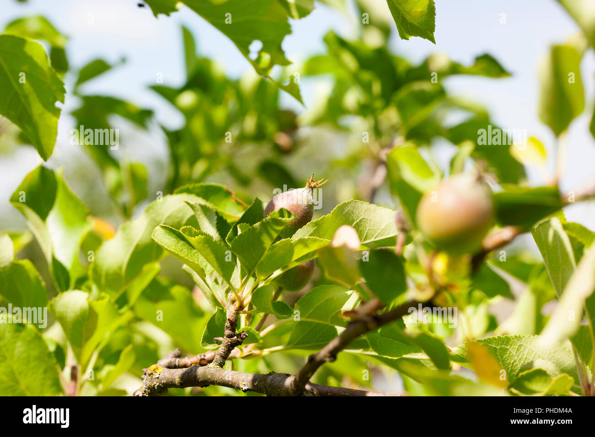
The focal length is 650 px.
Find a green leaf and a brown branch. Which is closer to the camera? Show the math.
Green leaf: at (439, 379), depth ≈ 25.2 cm
Brown branch: at (234, 381), depth ≈ 30.6 cm
Compare the depths: 25.2 < 30.6
Closer: green leaf
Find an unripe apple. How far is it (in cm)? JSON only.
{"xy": [456, 214], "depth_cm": 21.4}
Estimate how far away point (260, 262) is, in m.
0.318
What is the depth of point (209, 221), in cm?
35.9
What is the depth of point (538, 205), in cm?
22.7
